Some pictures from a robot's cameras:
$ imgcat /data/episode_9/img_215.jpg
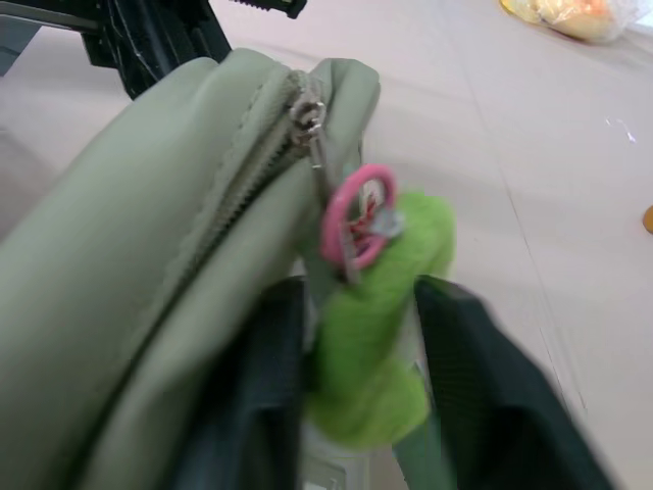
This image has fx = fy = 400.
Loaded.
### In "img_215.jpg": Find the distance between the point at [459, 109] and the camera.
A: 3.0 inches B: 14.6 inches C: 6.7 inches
B: 14.6 inches

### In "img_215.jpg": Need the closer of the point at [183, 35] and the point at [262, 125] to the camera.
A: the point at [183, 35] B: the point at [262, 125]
B: the point at [262, 125]

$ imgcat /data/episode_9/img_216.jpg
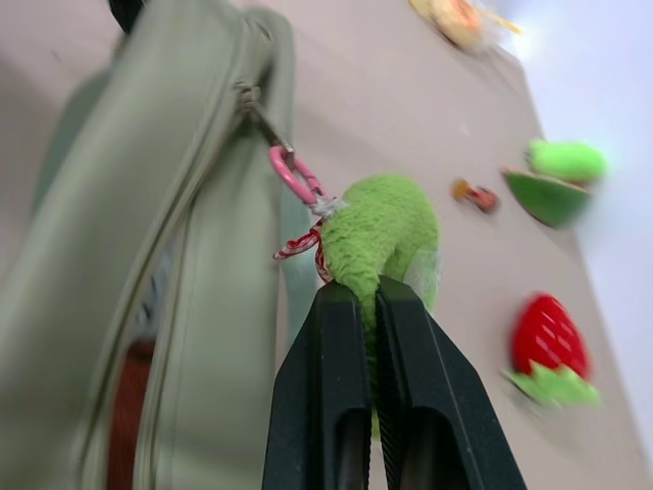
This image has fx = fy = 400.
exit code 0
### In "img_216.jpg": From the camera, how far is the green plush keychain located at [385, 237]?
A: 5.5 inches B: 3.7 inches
B: 3.7 inches

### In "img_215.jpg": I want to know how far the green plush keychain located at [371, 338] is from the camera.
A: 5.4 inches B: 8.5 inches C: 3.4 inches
C: 3.4 inches

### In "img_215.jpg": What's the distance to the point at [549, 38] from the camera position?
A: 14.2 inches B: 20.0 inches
B: 20.0 inches

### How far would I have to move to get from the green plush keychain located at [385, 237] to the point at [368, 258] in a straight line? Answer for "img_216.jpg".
0.4 inches

